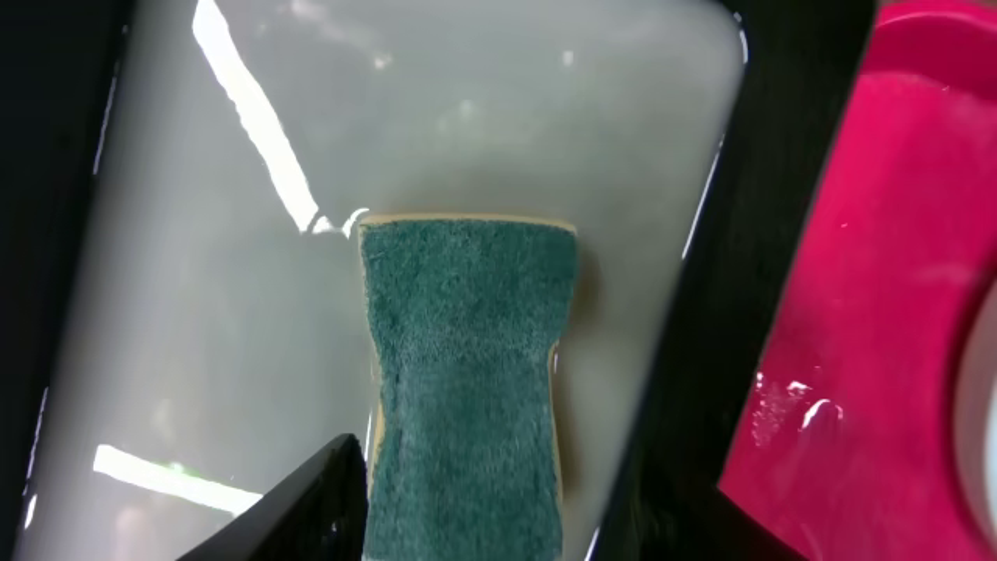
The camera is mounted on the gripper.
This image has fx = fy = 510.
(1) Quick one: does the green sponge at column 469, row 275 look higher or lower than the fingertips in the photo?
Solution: higher
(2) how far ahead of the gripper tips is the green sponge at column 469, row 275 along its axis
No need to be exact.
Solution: about 4 centimetres
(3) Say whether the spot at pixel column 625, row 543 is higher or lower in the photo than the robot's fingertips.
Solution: lower
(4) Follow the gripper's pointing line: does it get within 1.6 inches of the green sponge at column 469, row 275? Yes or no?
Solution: yes
